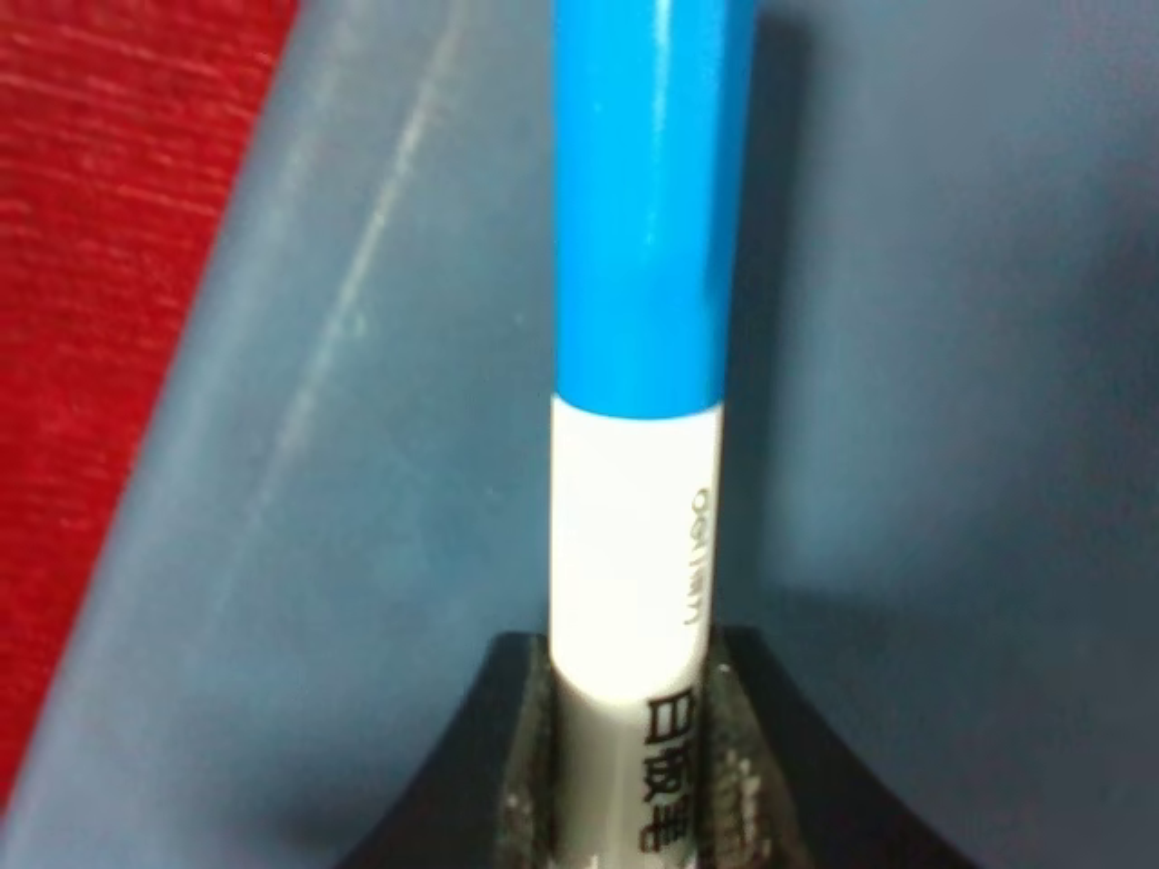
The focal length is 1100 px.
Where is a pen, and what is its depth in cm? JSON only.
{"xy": [649, 71], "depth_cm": 8.3}
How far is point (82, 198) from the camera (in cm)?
13.1
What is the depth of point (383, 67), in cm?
11.6
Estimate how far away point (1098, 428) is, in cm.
13.6
